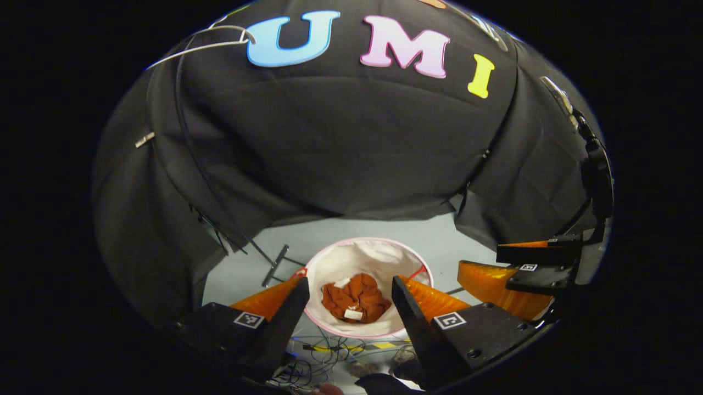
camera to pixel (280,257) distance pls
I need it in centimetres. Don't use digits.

ninety-six centimetres

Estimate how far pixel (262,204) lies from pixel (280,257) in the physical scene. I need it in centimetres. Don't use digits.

thirty-eight centimetres

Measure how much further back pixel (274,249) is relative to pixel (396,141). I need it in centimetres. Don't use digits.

twenty-nine centimetres

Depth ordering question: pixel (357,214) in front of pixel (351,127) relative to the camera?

nope

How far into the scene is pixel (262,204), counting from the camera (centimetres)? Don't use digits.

eighty-five centimetres

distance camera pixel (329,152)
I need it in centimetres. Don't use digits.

seventy centimetres

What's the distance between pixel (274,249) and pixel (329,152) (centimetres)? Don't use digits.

seventy-six centimetres

